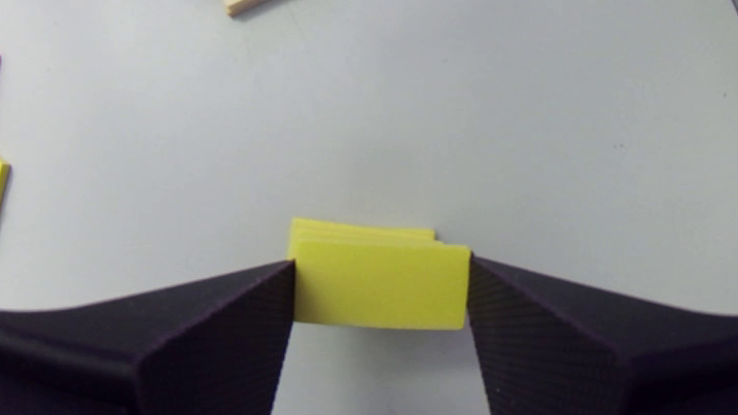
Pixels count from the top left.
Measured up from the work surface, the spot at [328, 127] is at 0 mm.
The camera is 146 mm above the work surface.
